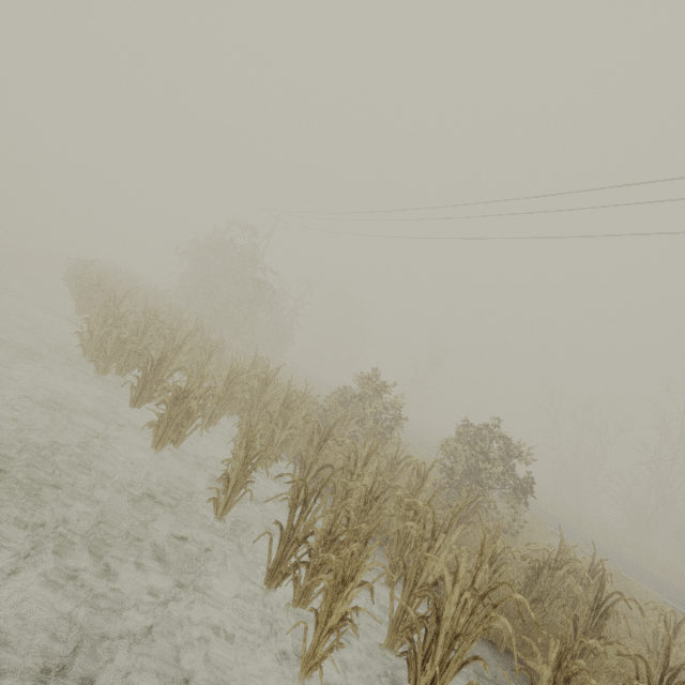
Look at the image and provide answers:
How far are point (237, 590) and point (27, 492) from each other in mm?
2503

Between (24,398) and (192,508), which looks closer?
(192,508)

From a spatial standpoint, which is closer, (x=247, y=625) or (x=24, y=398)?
(x=247, y=625)

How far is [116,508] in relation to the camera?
13.4ft

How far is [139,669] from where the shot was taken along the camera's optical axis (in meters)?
2.57

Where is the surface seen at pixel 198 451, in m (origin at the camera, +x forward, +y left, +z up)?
(6.68, 2.81, -2.12)

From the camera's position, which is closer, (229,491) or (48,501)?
(48,501)

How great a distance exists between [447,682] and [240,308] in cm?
2030

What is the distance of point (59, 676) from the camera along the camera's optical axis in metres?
2.30

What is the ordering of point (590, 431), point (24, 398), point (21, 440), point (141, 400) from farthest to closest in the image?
point (590, 431) → point (141, 400) → point (24, 398) → point (21, 440)

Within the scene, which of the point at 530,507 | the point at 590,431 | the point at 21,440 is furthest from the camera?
the point at 590,431

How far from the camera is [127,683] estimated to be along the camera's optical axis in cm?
245

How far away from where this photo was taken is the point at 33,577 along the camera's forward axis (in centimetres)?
287

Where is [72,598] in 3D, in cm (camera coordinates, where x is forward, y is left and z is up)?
(284, 224, -213)

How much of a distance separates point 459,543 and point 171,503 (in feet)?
18.8

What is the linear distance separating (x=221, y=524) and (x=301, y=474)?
5.17 ft

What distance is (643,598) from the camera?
956 centimetres

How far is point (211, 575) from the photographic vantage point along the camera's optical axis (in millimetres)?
3797

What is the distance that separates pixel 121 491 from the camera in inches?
175

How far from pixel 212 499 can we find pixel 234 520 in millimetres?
743

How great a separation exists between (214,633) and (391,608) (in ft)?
6.10
